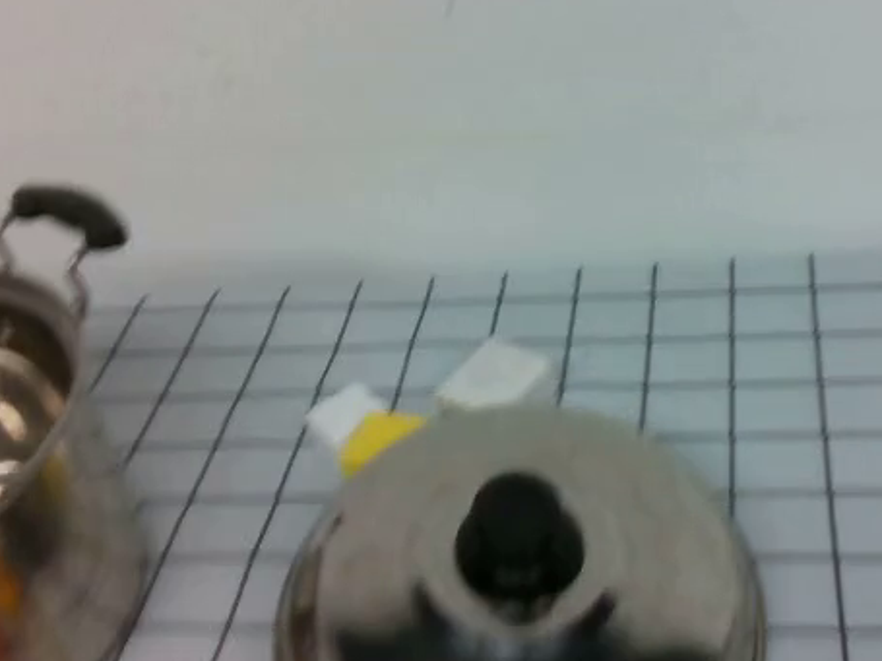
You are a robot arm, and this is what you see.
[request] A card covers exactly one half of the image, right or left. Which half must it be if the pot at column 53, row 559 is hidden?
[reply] Left
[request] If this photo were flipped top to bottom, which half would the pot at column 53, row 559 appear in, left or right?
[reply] Left
